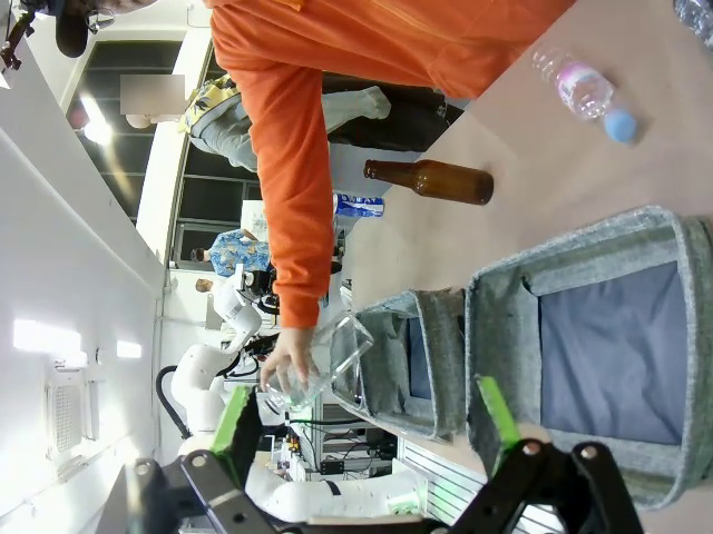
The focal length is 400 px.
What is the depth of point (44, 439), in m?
1.943
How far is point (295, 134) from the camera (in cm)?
61.4
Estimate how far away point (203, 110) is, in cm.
112.0
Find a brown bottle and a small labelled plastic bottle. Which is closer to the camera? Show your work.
Brown bottle: at (431, 178), depth: about 54.4 cm
Small labelled plastic bottle: at (585, 91), depth: about 34.3 cm
Depths: 34.3 < 54.4
Closer: small labelled plastic bottle
